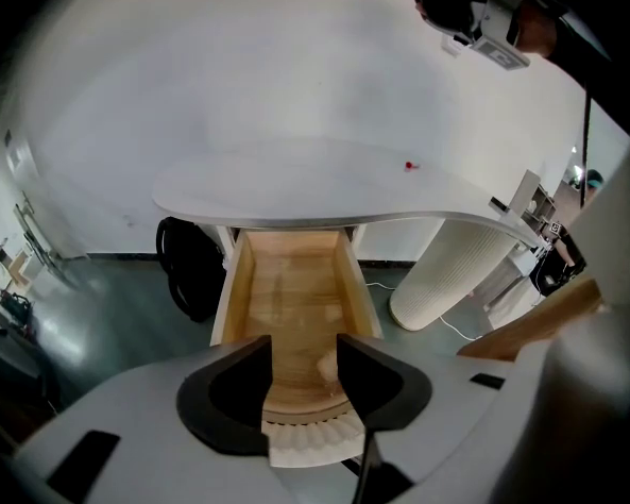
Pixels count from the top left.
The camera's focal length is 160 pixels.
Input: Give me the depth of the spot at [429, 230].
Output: 87.9cm
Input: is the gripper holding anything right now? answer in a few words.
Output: no, nothing between the jaws
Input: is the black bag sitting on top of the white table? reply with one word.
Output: no
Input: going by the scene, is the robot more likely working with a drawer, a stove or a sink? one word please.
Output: drawer
